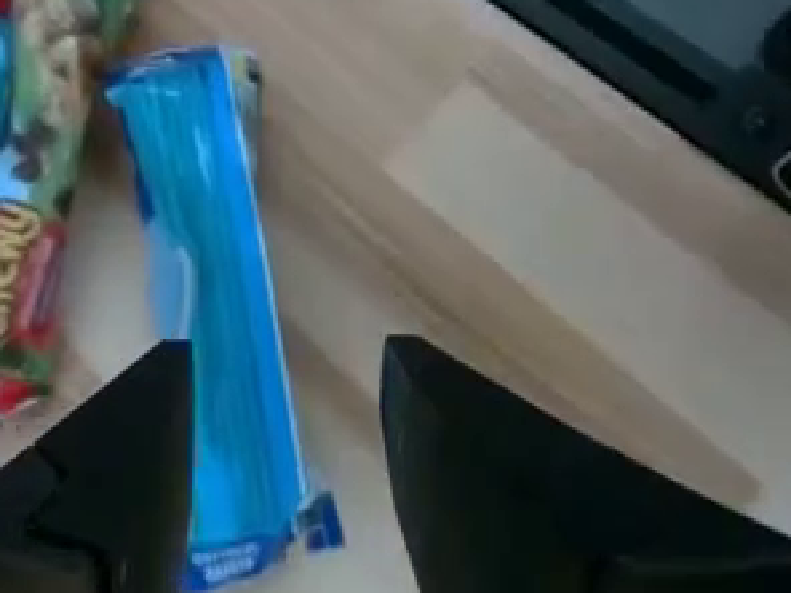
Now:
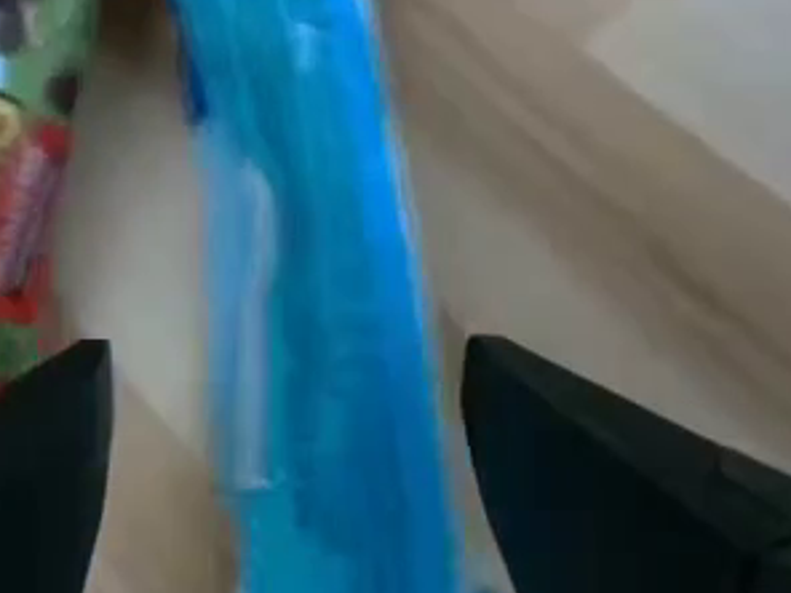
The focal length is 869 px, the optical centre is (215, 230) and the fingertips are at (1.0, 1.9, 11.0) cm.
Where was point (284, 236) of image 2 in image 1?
[199, 289]
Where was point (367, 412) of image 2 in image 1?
[246, 387]
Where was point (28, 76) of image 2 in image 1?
[42, 194]
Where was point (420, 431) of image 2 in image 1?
[277, 396]
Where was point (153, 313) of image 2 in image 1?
[121, 338]
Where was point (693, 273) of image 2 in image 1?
[441, 301]
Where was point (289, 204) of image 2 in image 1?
[201, 269]
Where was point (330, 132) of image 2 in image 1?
[224, 224]
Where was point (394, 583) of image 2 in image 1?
[266, 484]
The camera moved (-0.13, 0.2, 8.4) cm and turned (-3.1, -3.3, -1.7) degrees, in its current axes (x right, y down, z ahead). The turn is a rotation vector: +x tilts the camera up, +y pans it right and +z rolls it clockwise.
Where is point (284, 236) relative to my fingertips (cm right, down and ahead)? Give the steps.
Same point in image 1: (199, 289)
Lens distortion: small
Without the rotation = (199, 289) rotated by (3.1, 3.3, 1.7) degrees = (248, 242)
Parallax in x = 248 - 284 = -36 px
Pixels from centre = 248 - 215 = 33 px
Depth = (focal length × move right - pixels from centre × move ahead) / parallax = (869 × (-0.13) - 33 × 8.4) / (-36) = (-112.97 - 277.2) / (-36) = -390.17 / (-36) = 10.8 cm
Right of the camera = (x - centre x) × depth / focal length = (284 - 215) × 10.8 / 869 = 0.9 cm
Down from the camera = (y - centre y) × depth / focal length = (236 - 230) × 10.8 / 869 = 0.1 cm
From the fingertips = (right, down, depth) - fingertips = (0.9, 0.1, 10.8) - (1.0, 1.9, 11.0) = (-0.1, -1.8, -0.2) cm
Would the fingertips close on that exact spot? maybe
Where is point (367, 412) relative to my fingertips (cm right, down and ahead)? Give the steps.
Same point in image 1: (246, 387)
Lens distortion: small
Without the rotation = (246, 387) rotated by (3.1, 3.3, 1.7) degrees = (292, 341)
Parallax in x = 292 - 367 = -75 px
Pixels from centre = 292 - 215 = 77 px
Depth = (focal length × move right - pixels from centre × move ahead) / parallax = (869 × (-0.13) - 77 × 8.4) / (-75) = (-112.97 - 646.8) / (-75) = -759.77 / (-75) = 10.1 cm
Right of the camera = (x - centre x) × depth / focal length = (367 - 215) × 10.1 / 869 = 1.8 cm
Down from the camera = (y - centre y) × depth / focal length = (412 - 230) × 10.1 / 869 = 2.1 cm
From the fingertips = (right, down, depth) - fingertips = (1.8, 2.1, 10.1) - (1.0, 1.9, 11.0) = (0.8, 0.2, -0.9) cm
Would the fingertips close on that exact spot? yes
